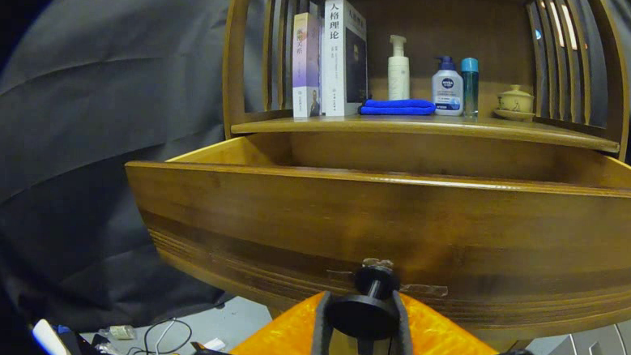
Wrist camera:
Measured in 3D, the distance from the dark round drawer knob at pixel (366, 310) to the small lidded teacup at pixel (516, 100) is 50.9 cm.
The teal bottle at pixel (471, 87) is at a depth of 42.5 cm.
From the viewpoint of this photo, the dark round drawer knob at pixel (366, 310) is 10.7 cm away.
The 3D distance between the wooden drawer at pixel (409, 229) and the teal bottle at pixel (471, 87) comes to 45.3 cm.
The distance from the camera to the small lidded teacup at pixel (516, 100) is 38.0 cm.
Measured from the camera, the white pump bottle at pixel (398, 68) is 47.3 cm away.
distance from the countertop at pixel (346, 126) to the white pump bottle at pixel (398, 68) is roughly 27.7 cm
